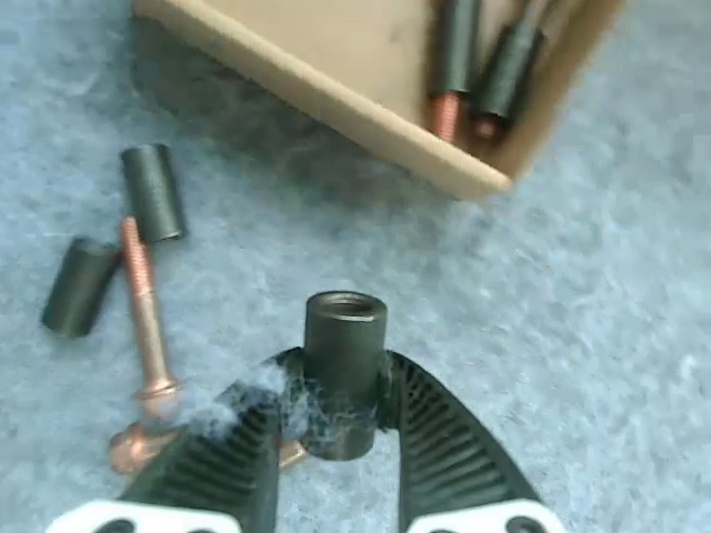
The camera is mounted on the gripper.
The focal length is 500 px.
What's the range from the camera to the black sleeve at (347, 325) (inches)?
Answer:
Around 4.1 inches.
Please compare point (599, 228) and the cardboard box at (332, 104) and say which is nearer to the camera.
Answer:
The cardboard box at (332, 104).
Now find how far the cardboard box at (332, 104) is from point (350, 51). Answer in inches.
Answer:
Around 2.0 inches.
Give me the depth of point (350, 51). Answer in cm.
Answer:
Around 19.4 centimetres.
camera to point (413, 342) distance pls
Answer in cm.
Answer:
Around 20.3 centimetres.
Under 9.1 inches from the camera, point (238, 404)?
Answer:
Yes.
